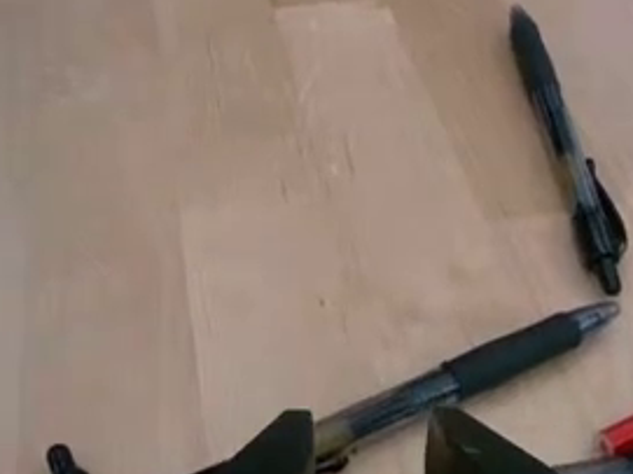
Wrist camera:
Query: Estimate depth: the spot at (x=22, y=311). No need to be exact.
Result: 21 centimeters from the camera.
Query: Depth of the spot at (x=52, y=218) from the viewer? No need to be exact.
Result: That's 24 centimeters.
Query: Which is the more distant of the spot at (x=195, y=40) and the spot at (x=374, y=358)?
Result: That's the spot at (x=195, y=40).
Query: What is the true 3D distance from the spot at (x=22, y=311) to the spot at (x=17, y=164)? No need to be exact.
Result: Just about 6 centimeters.
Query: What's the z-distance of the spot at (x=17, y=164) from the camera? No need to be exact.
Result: Approximately 25 centimeters.
